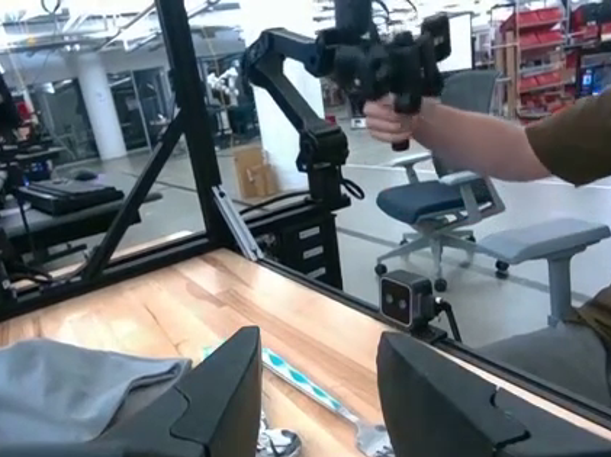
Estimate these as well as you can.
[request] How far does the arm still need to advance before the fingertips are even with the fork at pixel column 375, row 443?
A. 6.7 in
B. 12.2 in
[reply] A. 6.7 in
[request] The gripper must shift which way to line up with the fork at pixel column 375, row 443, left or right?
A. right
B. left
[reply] A. right
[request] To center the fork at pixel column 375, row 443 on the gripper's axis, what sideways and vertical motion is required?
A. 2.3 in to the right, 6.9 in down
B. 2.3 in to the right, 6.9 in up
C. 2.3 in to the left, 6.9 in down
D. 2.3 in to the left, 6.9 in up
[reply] A. 2.3 in to the right, 6.9 in down
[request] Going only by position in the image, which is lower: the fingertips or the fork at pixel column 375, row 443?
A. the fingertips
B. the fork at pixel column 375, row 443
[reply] B. the fork at pixel column 375, row 443
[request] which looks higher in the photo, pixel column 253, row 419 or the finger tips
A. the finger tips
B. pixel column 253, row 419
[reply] A. the finger tips
